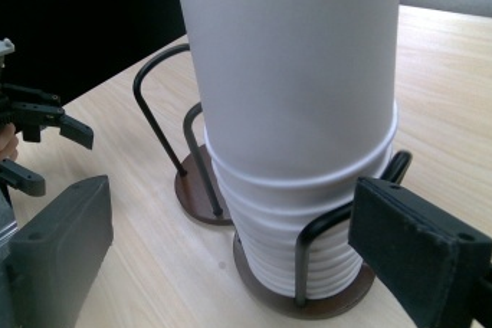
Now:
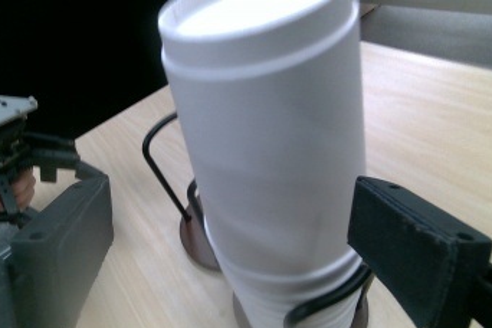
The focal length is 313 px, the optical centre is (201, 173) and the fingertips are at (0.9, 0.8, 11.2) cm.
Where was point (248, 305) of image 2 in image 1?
[250, 244]
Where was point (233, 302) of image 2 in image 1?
[234, 252]
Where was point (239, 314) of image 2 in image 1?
[240, 263]
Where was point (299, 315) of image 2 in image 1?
[314, 231]
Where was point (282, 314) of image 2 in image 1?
[292, 241]
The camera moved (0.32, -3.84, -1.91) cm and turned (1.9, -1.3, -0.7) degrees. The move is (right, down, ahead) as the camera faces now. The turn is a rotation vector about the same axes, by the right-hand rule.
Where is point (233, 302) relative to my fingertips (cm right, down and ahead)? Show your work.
Same point in image 1: (234, 252)
Lens distortion: small
Without the rotation = (234, 252) rotated by (-1.9, 1.3, 0.7) degrees = (240, 264)
Shift in y = 264 - 302 = -38 px
Pixels from centre = 264 - 173 = 91 px
Depth = (focal length * move down - pixels from centre * move ahead) / shift = (313 * (-3.84) - 91 * (-1.91)) / (-38) = (-1201.92 - (-173.81)) / (-38) = -1028.11 / (-38) = 27.1 cm
Right of the camera = (x - centre x) * depth / focal length = (233 - 201) * 27.1 / 313 = 2.8 cm
Down from the camera = (y - centre y) * depth / focal length = (302 - 173) * 27.1 / 313 = 11.2 cm
From the fingertips = (right, down, depth) - fingertips = (2.8, 11.2, 27.1) - (0.9, 0.8, 11.2) = (1.9, 10.4, 15.9) cm
Between the fingers? no
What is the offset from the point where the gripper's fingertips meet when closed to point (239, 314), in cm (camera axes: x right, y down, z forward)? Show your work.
Same point in image 1: (240, 263)
Lens distortion: small
Without the rotation = (240, 263) rotated by (-1.9, 1.3, 0.7) degrees = (246, 275)
Shift in y = 275 - 314 = -39 px
Pixels from centre = 275 - 173 = 102 px
Depth = (focal length * move down - pixels from centre * move ahead) / shift = (313 * (-3.84) - 102 * (-1.91)) / (-39) = (-1201.92 - (-194.82)) / (-39) = -1007.1 / (-39) = 25.8 cm
Right of the camera = (x - centre x) * depth / focal length = (239 - 201) * 25.8 / 313 = 3.1 cm
Down from the camera = (y - centre y) * depth / focal length = (314 - 173) * 25.8 / 313 = 11.6 cm
From the fingertips = (right, down, depth) - fingertips = (3.1, 11.6, 25.8) - (0.9, 0.8, 11.2) = (2.2, 10.8, 14.6) cm
Between the fingers? no
